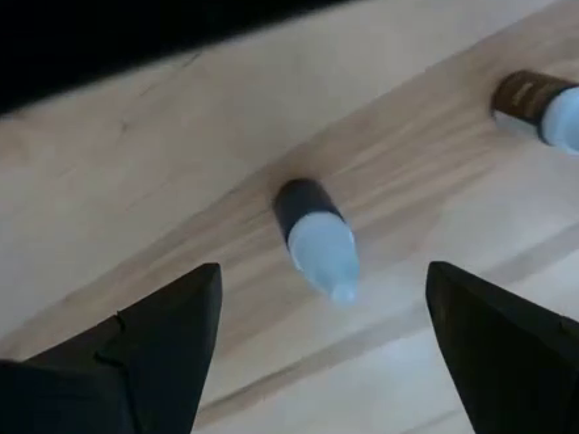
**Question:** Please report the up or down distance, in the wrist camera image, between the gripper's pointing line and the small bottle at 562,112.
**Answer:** Up by 4.1 cm.

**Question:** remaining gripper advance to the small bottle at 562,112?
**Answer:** 2.3 cm.

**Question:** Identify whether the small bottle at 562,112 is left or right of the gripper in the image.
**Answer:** Right.

